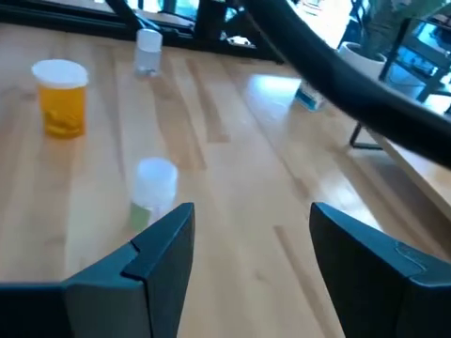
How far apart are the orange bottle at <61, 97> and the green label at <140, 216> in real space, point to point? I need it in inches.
5.8 inches
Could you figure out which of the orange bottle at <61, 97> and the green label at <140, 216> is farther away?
the orange bottle
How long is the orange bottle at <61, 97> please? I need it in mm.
77 millimetres
